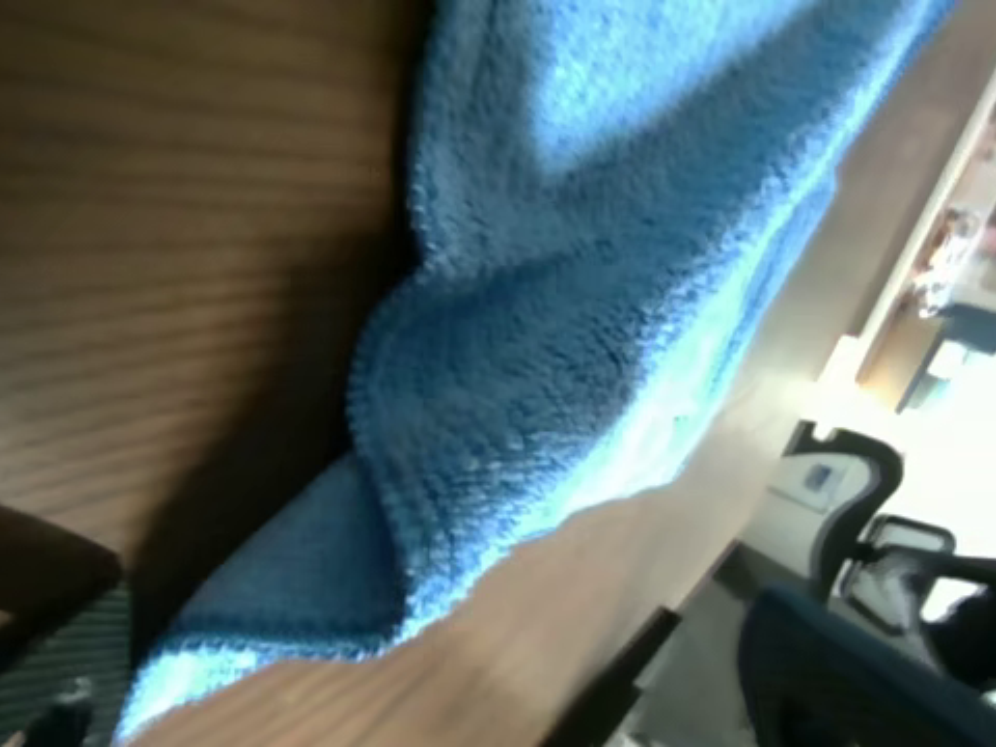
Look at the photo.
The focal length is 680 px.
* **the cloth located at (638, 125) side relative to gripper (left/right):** Right
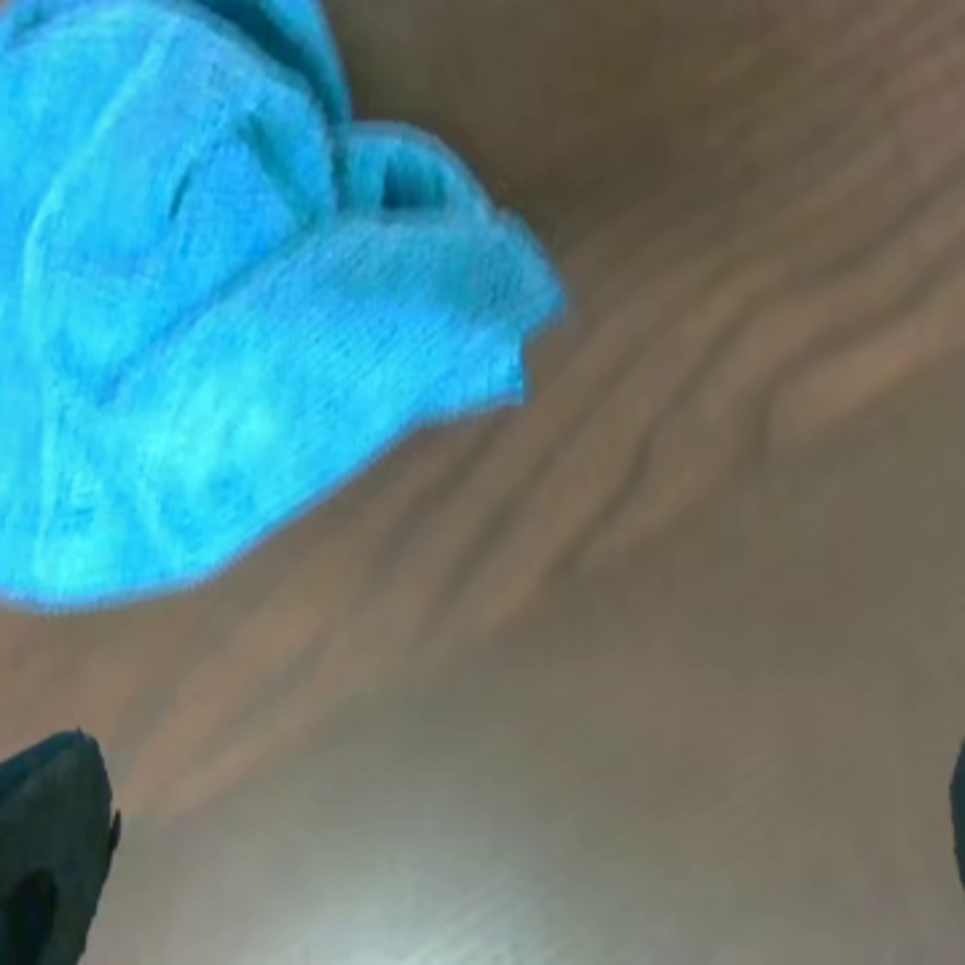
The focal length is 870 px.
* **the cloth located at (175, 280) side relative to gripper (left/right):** Left
